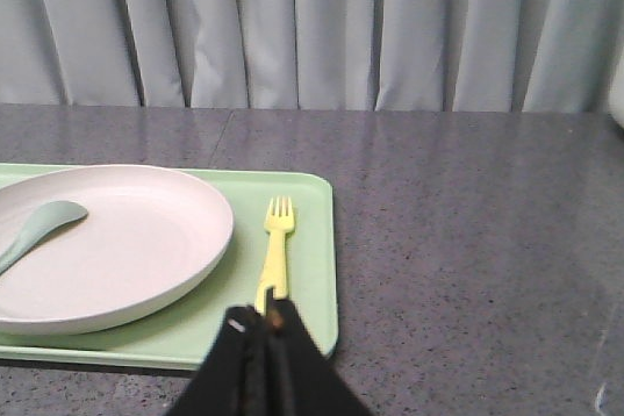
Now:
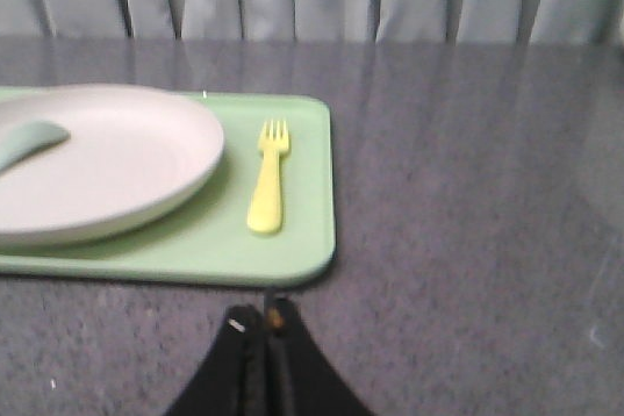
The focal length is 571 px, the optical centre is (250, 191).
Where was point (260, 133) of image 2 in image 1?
[267, 210]
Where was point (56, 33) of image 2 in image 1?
[72, 102]
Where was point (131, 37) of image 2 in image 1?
[144, 107]
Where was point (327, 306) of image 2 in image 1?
hidden
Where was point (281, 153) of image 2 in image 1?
[287, 233]
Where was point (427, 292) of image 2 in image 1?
[425, 382]
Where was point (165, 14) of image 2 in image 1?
[176, 85]
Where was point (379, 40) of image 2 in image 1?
[379, 108]
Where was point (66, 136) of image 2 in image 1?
[85, 216]
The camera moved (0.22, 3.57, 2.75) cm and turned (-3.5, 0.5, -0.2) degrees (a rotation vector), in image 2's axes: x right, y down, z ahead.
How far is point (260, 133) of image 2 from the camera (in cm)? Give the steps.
Match in image 1: (267, 210)
Lens distortion: small
With the camera's turn undone = (267, 210) rotated by (3.5, -0.5, 0.2) degrees = (262, 175)
Parallax in y = 175 - 133 = 42 px
Pixels from centre = 175 - 191 = -16 px
Depth = (focal length · move down - pixels from centre · move ahead) / parallax = (571 · 3.57 - (-16) · 2.75) / 42 = (2038.47 - (-44)) / 42 = 2082.47 / 42 = 49.6 cm
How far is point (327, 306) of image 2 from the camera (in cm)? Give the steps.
Match in image 1: hidden, so can't triangulate
Depth by eye ≈ 30.6 cm
